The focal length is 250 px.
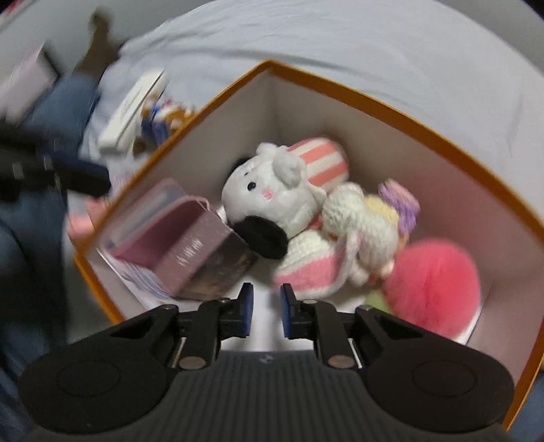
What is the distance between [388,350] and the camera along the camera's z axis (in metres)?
0.058

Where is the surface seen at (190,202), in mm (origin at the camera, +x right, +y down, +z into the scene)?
(-49, -15, 153)

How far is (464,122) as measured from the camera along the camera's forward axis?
10.77 inches

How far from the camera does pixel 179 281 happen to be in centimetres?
15.0

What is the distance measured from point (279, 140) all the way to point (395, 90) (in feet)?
0.711

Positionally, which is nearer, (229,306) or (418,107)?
(229,306)

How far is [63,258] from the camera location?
0.847 feet

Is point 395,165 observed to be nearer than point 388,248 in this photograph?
No

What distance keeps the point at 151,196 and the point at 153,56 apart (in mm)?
478

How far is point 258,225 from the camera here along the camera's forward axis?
177 mm

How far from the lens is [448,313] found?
132 mm

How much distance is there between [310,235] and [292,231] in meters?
0.013

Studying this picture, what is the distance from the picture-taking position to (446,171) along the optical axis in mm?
151

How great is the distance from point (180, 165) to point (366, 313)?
0.480ft

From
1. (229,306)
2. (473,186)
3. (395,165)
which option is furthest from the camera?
(395,165)

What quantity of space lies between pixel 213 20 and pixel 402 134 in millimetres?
593

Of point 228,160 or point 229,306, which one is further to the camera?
point 228,160

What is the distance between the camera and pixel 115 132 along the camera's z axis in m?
0.297

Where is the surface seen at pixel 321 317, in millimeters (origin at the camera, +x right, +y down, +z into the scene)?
(19, 32, 84)

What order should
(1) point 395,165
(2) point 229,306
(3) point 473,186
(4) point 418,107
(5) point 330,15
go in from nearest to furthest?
1. (2) point 229,306
2. (3) point 473,186
3. (1) point 395,165
4. (4) point 418,107
5. (5) point 330,15

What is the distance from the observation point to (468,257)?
0.141m

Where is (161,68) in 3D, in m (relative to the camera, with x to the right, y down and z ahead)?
(-0.210, -0.309, 0.392)

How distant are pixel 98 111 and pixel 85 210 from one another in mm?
238
